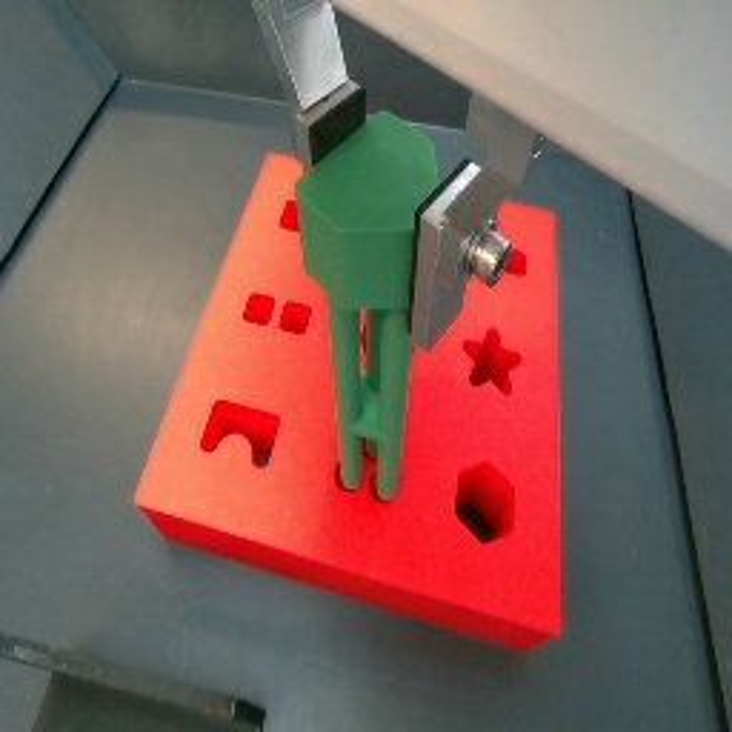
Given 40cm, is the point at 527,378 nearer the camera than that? yes
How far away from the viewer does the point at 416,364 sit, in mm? 278
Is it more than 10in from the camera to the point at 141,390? yes
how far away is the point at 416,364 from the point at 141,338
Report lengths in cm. 21.4
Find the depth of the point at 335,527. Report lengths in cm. 23.6
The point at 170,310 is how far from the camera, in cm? 35.5
